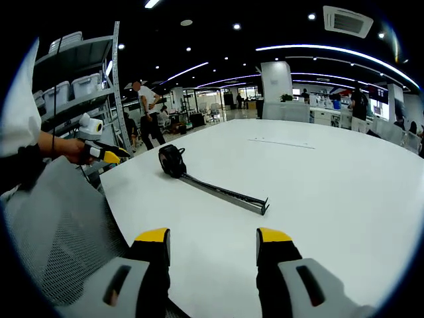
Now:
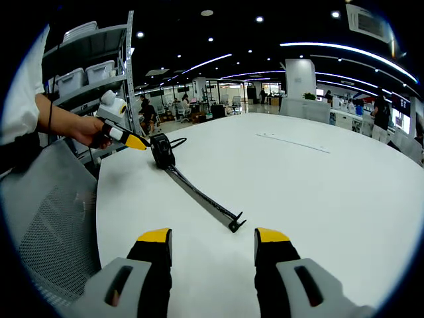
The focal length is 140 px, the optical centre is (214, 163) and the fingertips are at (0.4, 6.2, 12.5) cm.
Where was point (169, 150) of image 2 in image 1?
[181, 160]
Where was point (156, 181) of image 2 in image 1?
[171, 190]
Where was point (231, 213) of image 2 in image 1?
[259, 200]
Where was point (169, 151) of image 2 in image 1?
[181, 160]
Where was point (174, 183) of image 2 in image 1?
[193, 188]
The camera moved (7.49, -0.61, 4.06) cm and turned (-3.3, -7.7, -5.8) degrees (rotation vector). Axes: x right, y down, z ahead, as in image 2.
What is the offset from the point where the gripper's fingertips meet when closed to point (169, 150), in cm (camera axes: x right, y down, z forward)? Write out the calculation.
Same point in image 1: (181, 160)
Lens distortion: small
With the camera's turn undone = (181, 160) rotated by (3.3, 7.7, 5.8) degrees = (201, 150)
Parallax in x = 201 - 169 = 32 px
Pixels from centre = 201 - 214 = -13 px
Depth = (focal length · move right - pixels from centre · move ahead) / parallax = (140 · 7.49 - (-13) · 4.06) / 32 = (1048.6 - (-52.78)) / 32 = 1101.38 / 32 = 34.4 cm
Right of the camera ≈ -11.3 cm
Down from the camera ≈ -3.3 cm
From the fingertips = (right, down, depth) - fingertips = (-11.3, -3.3, 34.4) - (0.4, 6.2, 12.5) = (-11.7, -9.5, 21.9) cm
Between the fingers? no
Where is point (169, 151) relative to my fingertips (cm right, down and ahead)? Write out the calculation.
Same point in image 1: (181, 160)
Lens distortion: small
With the camera's turn undone = (181, 160) rotated by (3.3, 7.7, 5.8) degrees = (201, 150)
Parallax in x = 201 - 169 = 32 px
Pixels from centre = 201 - 214 = -13 px
Depth = (focal length · move right - pixels from centre · move ahead) / parallax = (140 · 7.49 - (-13) · 4.06) / 32 = (1048.6 - (-52.78)) / 32 = 1101.38 / 32 = 34.4 cm
Right of the camera ≈ -11.3 cm
Down from the camera ≈ -3.1 cm
From the fingertips = (right, down, depth) - fingertips = (-11.3, -3.1, 34.4) - (0.4, 6.2, 12.5) = (-11.7, -9.3, 21.9) cm
Between the fingers? no
